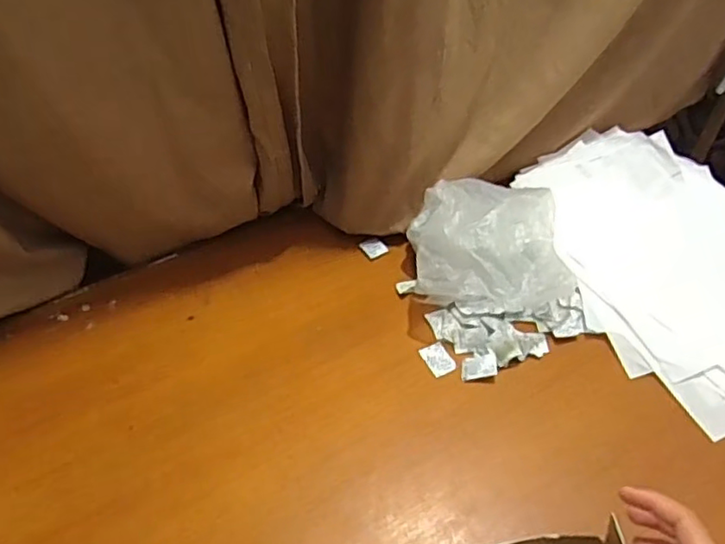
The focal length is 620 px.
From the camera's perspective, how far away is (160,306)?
2.544 ft

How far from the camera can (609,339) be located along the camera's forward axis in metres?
0.720

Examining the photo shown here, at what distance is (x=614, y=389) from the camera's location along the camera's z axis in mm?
684

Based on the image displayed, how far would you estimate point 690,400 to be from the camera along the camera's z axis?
0.663 metres

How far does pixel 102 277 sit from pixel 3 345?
0.467 ft

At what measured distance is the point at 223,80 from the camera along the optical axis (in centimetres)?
66.1

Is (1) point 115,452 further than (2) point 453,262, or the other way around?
(2) point 453,262

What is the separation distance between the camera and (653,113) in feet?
3.291

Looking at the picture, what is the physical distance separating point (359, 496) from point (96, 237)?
17.58 inches

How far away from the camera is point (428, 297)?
27.52 inches

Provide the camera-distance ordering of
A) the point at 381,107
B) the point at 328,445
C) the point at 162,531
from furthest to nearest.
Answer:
the point at 381,107 → the point at 328,445 → the point at 162,531

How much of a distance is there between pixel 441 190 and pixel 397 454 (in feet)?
1.049

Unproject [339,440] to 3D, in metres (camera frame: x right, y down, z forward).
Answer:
(-0.024, 0.177, 0.645)

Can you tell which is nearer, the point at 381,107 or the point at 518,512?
the point at 518,512

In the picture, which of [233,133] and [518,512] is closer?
[518,512]

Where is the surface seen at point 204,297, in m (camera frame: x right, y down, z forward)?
(-0.200, 0.032, 0.784)

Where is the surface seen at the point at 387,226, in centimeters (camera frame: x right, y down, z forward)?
(3.3, -6.0, 81.9)

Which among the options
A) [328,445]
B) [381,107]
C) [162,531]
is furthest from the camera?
[381,107]

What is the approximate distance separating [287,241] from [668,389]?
1.644ft

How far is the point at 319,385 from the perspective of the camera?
0.691 metres

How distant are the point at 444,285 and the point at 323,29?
318 mm

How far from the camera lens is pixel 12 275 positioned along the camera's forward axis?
73.0 centimetres

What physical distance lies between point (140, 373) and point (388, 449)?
29.3 centimetres
